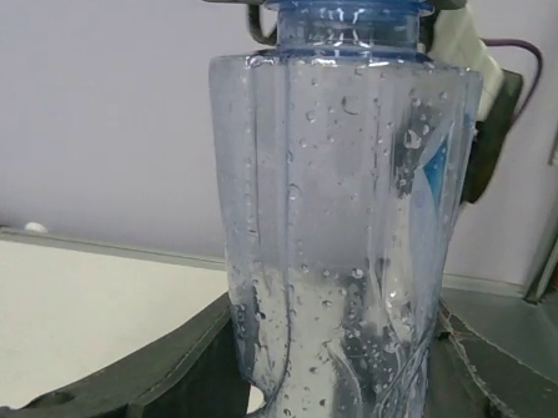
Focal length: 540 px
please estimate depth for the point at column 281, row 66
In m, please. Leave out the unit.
0.086

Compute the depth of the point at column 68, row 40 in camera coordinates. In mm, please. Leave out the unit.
878

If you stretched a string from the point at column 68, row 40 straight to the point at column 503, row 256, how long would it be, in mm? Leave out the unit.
789

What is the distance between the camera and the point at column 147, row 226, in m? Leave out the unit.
1.031

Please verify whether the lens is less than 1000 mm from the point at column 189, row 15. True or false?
true

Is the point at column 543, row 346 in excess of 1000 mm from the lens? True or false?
false

